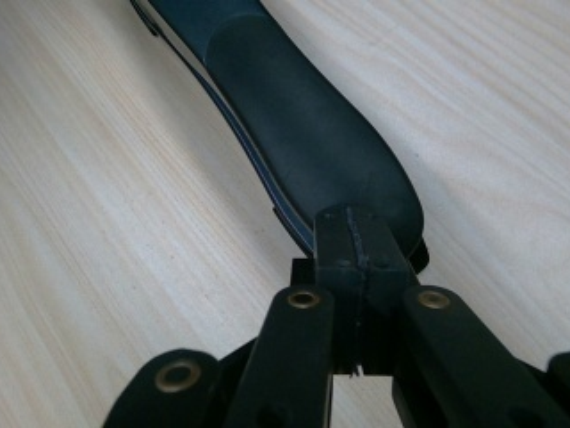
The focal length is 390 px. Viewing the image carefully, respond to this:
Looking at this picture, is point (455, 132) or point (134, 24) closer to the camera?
point (455, 132)

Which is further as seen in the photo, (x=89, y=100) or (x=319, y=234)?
(x=89, y=100)

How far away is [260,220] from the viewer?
190 mm

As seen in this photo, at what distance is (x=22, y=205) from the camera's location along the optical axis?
22.3cm

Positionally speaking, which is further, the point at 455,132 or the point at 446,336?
the point at 455,132

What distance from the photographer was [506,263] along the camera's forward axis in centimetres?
16.1

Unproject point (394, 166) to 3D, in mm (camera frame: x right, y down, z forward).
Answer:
(36, -16, 126)

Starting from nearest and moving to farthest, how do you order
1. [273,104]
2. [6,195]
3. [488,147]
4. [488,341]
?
1. [488,341]
2. [273,104]
3. [488,147]
4. [6,195]

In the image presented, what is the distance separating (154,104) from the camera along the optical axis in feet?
0.72

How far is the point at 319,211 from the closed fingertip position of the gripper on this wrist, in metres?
0.01

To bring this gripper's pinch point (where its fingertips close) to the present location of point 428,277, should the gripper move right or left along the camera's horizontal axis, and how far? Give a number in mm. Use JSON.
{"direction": "right", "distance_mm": 47}

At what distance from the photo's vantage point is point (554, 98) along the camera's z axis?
0.17 m

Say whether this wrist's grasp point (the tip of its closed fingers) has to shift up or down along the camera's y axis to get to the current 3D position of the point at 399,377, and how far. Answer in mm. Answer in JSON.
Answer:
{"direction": "down", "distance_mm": 26}

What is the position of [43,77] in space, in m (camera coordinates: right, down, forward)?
(-0.144, -0.082, 0.241)

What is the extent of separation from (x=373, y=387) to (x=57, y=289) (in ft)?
0.54

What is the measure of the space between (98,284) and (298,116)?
13.7 cm

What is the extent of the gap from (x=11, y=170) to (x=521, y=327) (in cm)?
27.4

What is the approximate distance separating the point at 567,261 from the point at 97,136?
24.2 centimetres

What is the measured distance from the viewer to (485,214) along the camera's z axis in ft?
0.55

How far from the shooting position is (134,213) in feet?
0.68

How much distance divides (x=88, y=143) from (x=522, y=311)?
234 millimetres

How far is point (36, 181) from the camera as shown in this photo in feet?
0.74

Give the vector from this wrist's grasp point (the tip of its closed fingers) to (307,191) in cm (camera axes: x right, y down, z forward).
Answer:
(-0.9, -1.4, 1.7)

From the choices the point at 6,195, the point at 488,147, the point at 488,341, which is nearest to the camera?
the point at 488,341

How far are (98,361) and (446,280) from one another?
16.7 centimetres

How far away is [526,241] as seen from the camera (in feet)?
0.53

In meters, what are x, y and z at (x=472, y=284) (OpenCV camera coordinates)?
(0.081, 0.030, 0.162)
